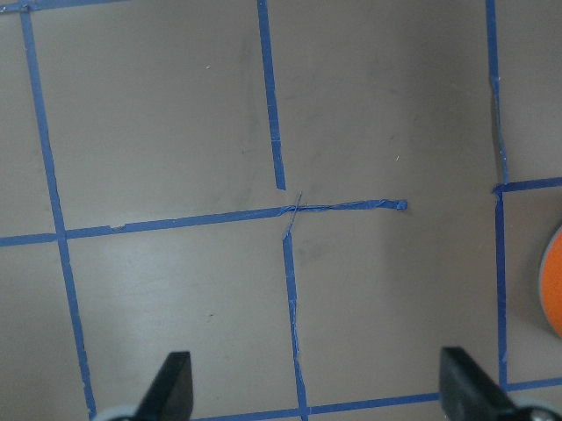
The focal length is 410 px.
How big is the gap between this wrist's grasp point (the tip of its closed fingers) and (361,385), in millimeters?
359

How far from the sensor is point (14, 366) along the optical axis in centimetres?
46.3

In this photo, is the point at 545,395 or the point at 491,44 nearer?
the point at 491,44

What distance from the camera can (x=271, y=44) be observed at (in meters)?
0.420

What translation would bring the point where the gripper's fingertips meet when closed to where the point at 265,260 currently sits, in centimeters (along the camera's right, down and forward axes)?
(-3.4, -0.2, 29.3)

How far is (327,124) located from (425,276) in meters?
0.204

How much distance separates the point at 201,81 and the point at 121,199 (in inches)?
6.04

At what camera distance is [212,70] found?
42.2 centimetres

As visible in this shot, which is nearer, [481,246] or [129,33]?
[129,33]

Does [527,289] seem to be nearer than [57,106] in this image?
No

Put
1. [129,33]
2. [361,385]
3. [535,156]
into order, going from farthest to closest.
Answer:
[361,385] → [535,156] → [129,33]

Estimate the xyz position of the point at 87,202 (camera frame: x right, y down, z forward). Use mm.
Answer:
(-215, -6, 438)

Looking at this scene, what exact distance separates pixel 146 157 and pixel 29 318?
0.750 feet

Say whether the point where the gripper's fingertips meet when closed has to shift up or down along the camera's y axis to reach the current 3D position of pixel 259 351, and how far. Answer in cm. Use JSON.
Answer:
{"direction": "down", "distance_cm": 10.6}

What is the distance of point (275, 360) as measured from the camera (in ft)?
1.542

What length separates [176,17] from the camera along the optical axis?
414 millimetres

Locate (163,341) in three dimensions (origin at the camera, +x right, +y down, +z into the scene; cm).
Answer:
(-14.0, 15.3, 46.3)

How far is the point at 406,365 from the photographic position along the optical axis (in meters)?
0.475

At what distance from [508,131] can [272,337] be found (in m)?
0.347

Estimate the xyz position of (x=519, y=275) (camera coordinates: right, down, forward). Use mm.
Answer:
(266, 78, 463)

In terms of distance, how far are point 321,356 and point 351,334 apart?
0.043 m

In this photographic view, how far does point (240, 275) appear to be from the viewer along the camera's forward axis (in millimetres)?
454

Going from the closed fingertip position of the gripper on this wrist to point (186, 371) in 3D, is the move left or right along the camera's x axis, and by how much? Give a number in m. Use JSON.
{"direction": "left", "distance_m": 0.044}

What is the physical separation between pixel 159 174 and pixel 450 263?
1.108ft

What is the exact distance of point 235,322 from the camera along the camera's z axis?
18.19 inches

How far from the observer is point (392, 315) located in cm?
46.5

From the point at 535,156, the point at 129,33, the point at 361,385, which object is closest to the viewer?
the point at 129,33
